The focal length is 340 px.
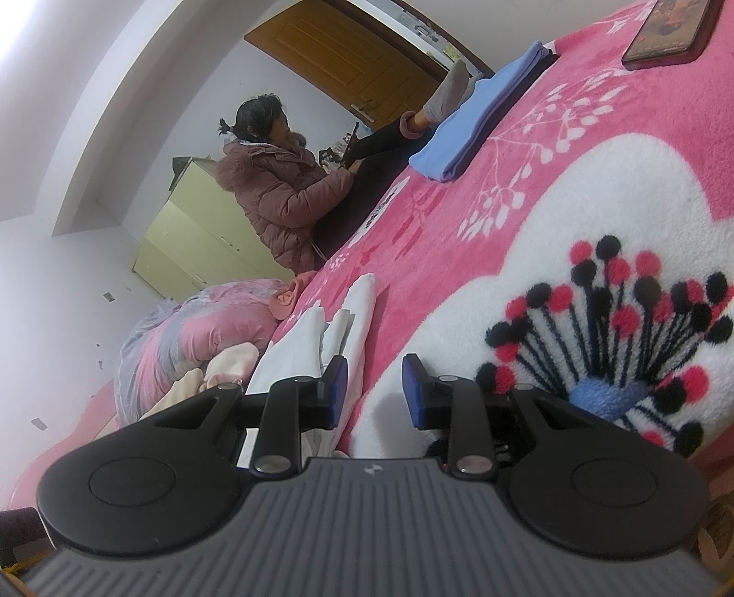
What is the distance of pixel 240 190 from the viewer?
1.085 meters

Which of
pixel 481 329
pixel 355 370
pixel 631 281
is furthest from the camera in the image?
pixel 355 370

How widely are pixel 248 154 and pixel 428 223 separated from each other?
0.918 meters

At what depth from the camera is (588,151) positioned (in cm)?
13.9

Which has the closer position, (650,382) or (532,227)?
(650,382)

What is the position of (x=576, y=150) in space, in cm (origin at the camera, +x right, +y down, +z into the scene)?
(11.0, -7.2, 15.2)

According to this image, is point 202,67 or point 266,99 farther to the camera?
point 202,67

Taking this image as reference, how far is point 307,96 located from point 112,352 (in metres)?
2.323

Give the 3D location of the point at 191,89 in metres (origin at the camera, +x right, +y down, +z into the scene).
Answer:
(-1.548, -1.668, 2.285)

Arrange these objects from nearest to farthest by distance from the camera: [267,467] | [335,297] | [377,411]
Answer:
[267,467] < [377,411] < [335,297]

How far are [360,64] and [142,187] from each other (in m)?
2.180

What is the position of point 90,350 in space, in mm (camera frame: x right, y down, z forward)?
(-1712, 396, 1524)

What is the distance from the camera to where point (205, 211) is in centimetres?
225.1

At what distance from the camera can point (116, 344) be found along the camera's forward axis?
1737mm

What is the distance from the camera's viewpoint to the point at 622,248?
0.321ft

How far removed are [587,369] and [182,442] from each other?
11.2 cm

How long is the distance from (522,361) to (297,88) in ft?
9.294

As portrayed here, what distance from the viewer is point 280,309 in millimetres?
1153

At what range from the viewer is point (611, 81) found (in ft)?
0.523

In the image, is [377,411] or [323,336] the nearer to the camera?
[377,411]

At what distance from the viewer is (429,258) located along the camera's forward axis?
0.889ft

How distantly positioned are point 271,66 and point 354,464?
2.987 meters

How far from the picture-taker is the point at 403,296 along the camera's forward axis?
26.0 cm
